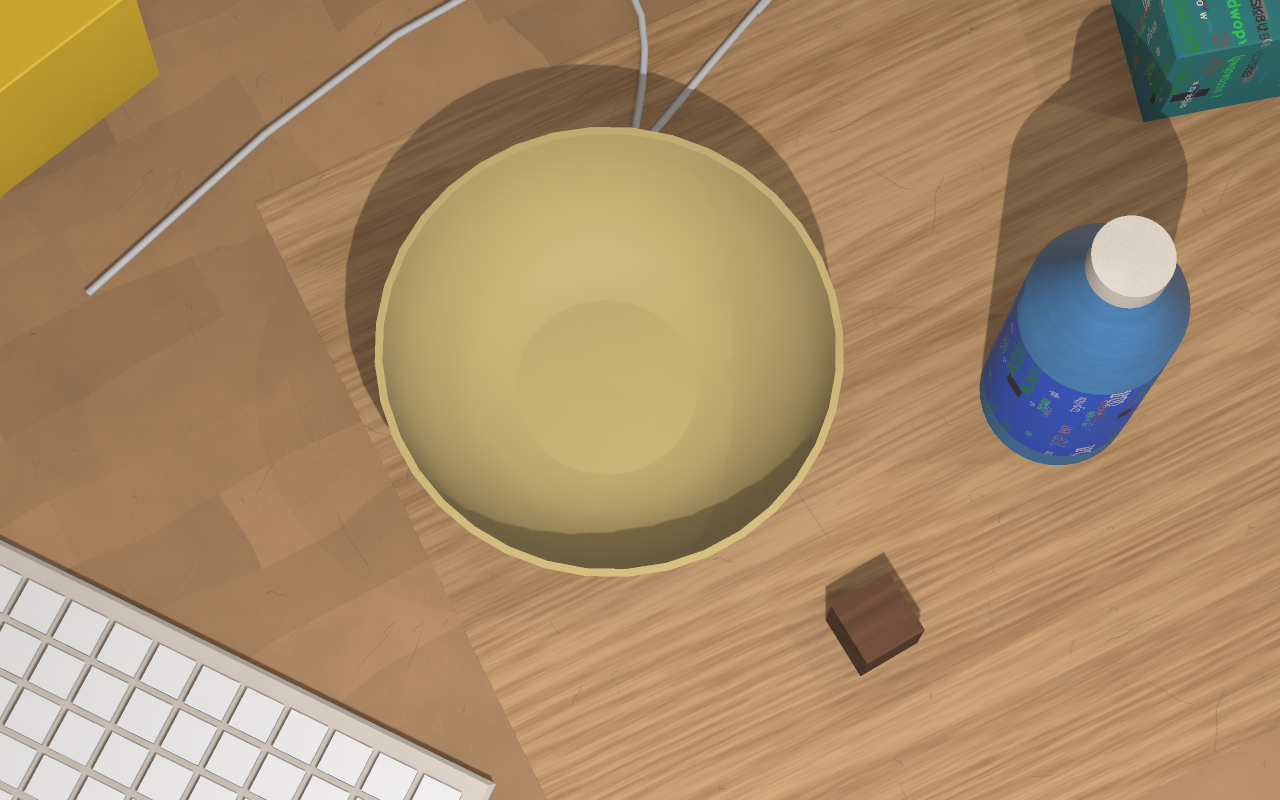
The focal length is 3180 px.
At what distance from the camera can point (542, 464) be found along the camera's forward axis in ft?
4.130

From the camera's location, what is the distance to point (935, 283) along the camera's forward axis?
4.230 ft

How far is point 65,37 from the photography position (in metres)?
1.211

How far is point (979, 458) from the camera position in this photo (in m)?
1.270

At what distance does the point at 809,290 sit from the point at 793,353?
0.027 m

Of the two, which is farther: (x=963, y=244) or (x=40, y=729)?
(x=963, y=244)

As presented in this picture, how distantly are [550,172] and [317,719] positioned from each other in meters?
0.232

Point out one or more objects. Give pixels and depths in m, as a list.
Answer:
- bowl (609, 351): 1.273 m

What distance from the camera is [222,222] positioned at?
1.287 meters

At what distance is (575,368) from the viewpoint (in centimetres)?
127.1

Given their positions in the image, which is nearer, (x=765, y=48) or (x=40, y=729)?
(x=40, y=729)

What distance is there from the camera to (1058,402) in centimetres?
119.0

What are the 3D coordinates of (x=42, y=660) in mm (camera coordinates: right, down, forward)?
(-229, 100, 1220)

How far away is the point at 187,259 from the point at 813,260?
255 millimetres

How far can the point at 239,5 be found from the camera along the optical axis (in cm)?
131.3

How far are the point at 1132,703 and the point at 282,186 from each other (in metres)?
0.398

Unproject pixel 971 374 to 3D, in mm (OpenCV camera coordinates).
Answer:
(133, -10, 1280)
